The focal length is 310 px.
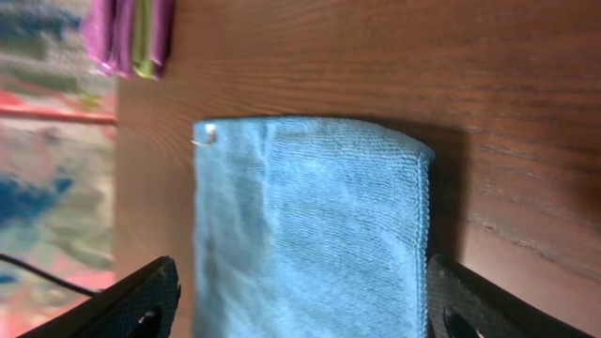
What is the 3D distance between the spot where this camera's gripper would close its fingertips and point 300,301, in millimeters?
140

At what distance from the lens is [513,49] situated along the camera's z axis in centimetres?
11.7

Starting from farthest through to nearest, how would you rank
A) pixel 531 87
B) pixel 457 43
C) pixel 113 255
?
pixel 113 255 → pixel 457 43 → pixel 531 87

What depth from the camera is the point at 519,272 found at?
11.6 cm

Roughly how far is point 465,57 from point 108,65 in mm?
472

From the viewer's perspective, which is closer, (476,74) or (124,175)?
(476,74)

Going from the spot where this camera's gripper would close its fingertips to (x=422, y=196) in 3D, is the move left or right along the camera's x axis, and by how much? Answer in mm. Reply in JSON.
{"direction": "right", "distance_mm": 58}

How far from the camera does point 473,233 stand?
129mm

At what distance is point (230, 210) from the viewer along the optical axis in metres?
0.302

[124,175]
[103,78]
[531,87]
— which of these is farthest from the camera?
[103,78]

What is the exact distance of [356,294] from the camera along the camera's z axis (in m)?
0.179

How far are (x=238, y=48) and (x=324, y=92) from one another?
5.15 inches

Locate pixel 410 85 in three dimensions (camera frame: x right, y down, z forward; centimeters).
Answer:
(5.6, -4.0, 15.0)

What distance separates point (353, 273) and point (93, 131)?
3.614 ft

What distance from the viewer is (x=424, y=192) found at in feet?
0.459

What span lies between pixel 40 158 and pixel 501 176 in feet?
3.961

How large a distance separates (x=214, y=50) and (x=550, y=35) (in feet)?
0.968

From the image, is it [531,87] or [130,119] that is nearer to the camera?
[531,87]

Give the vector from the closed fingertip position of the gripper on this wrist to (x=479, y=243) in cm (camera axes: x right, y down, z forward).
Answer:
(7.7, -0.3, 3.3)

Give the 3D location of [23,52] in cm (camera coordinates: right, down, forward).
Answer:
(-78.4, -33.1, 86.5)

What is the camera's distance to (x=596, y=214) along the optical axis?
0.328 feet

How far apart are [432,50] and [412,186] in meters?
0.064

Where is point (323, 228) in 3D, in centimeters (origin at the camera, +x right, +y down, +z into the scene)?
(1.7, 4.0, 20.1)

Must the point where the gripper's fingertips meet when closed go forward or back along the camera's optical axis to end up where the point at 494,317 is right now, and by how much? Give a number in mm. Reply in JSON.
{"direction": "back", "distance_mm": 32}

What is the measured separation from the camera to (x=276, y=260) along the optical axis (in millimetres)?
241

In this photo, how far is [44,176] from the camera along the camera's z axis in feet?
3.139

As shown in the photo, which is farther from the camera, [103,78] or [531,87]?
[103,78]
